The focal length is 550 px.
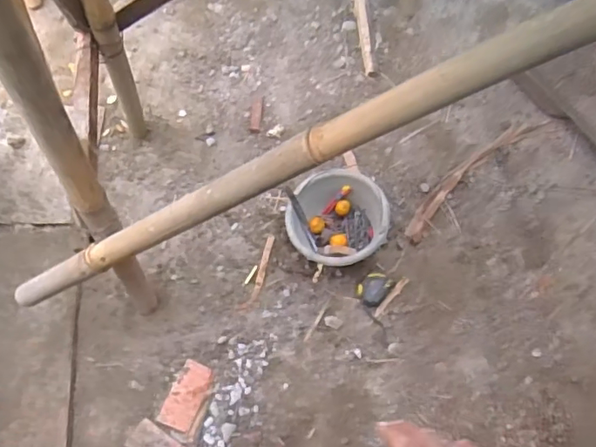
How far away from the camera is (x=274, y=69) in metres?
1.731

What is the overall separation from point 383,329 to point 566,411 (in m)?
0.456

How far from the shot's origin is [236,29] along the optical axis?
178.9 centimetres

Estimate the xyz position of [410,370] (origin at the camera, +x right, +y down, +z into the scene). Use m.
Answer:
(0.281, 0.367, 1.373)

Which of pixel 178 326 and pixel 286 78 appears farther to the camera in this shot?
pixel 286 78

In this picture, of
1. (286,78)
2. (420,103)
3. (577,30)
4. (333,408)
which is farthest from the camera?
(286,78)

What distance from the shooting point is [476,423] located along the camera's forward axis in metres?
1.314

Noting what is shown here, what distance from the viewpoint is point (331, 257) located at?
4.496 feet

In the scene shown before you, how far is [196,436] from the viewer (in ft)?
4.289

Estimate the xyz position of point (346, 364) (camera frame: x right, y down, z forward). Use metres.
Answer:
(0.120, 0.350, 1.366)

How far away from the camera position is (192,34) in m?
1.778

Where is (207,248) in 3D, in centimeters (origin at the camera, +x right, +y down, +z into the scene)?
(-24.9, 7.0, 150.9)

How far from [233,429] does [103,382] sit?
0.339 metres

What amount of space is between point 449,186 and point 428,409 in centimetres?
61.0

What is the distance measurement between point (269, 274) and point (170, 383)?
37.3cm

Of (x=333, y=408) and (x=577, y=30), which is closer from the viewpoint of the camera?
(x=577, y=30)

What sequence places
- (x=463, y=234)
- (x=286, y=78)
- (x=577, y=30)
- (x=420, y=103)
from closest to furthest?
(x=577, y=30) < (x=420, y=103) < (x=463, y=234) < (x=286, y=78)

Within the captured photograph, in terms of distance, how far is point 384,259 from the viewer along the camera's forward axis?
1455 millimetres

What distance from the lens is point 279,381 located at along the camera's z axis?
1391mm

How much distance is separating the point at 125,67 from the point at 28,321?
0.675 metres

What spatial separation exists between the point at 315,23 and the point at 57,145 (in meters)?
1.217

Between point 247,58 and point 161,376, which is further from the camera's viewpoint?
point 247,58

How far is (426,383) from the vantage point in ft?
4.462
